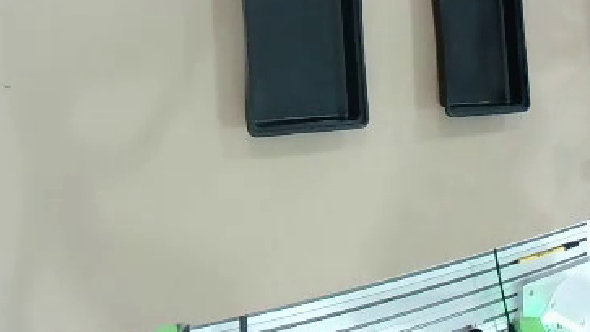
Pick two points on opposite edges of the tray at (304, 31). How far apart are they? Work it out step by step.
Actual size: about 12.8 cm
Edge pixels: (246, 45), (361, 40)
Size in the image = sqrt((361 - 246)^2 + (45 - 40)^2) = 115 px
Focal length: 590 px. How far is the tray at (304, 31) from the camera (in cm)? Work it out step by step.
Depth = focal length * actual size / size in the image = 590 * 12.8 / 115 = 65.7 cm
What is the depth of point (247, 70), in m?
0.59
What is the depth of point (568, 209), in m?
0.84
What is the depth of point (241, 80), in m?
0.61
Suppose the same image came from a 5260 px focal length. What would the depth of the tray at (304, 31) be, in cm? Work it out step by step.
Depth = focal length * actual size / size in the image = 5260 * 12.8 / 115 = 585.5 cm
